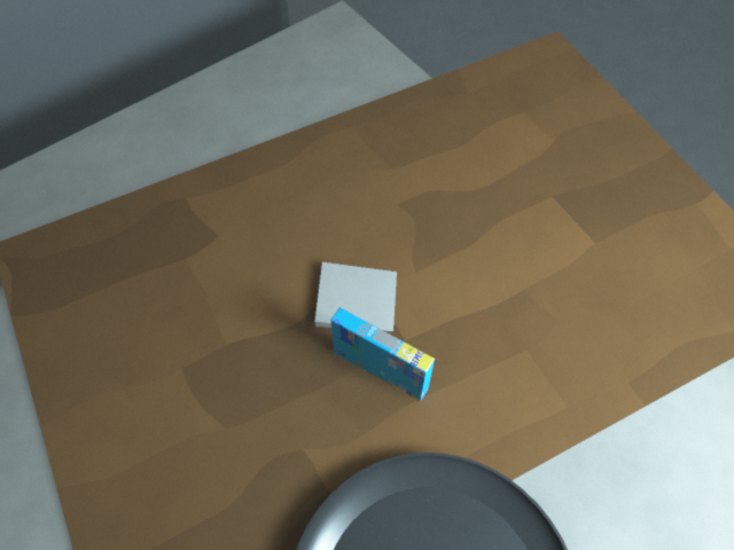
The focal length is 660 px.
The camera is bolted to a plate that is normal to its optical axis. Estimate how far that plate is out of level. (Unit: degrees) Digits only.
30
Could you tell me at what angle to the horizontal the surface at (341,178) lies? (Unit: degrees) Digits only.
0
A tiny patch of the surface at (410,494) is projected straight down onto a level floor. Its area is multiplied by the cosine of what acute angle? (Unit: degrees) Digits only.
2
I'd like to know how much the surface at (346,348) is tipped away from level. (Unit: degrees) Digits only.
90
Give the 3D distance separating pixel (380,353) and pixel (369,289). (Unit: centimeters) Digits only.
10.1
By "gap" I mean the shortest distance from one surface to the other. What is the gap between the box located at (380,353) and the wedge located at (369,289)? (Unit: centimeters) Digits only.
1.3
